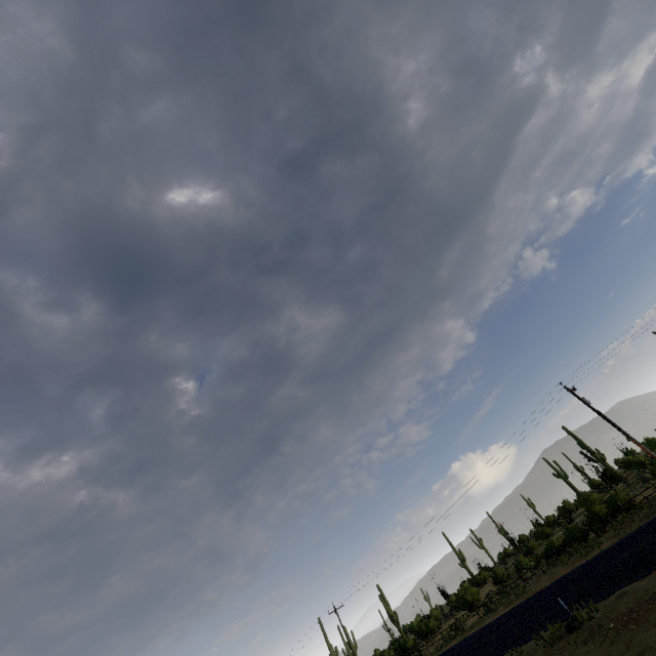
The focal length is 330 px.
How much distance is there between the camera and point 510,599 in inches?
1003

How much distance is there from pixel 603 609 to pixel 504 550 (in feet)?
196

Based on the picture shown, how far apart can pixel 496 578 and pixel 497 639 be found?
21.5m

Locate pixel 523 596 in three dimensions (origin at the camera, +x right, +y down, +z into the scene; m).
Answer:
(14.12, 19.38, 23.72)

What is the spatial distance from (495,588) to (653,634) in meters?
38.7

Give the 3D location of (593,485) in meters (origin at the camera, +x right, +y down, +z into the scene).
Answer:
(46.10, 27.27, 56.84)

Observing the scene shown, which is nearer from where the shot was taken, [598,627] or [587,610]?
[598,627]

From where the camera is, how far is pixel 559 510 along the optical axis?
55.2 meters

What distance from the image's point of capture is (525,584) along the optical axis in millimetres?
26844

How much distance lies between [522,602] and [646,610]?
16.2m

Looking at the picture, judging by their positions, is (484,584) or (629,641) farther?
(484,584)

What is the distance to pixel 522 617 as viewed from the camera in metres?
18.8

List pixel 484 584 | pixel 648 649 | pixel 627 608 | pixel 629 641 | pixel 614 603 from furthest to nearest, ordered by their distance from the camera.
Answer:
pixel 484 584, pixel 614 603, pixel 627 608, pixel 629 641, pixel 648 649

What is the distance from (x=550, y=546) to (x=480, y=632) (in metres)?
8.68

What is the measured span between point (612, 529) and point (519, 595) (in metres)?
8.74

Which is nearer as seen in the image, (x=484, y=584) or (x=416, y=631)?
(x=416, y=631)

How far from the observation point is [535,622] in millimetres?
16203

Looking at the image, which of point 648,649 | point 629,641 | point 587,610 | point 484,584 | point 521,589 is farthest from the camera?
point 484,584

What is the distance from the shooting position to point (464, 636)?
26.5 metres

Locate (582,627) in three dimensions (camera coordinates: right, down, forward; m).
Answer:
(9.48, 11.16, 12.21)

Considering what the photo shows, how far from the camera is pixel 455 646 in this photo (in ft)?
82.0

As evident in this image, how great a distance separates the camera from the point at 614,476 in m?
43.8

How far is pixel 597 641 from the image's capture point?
10.8 m
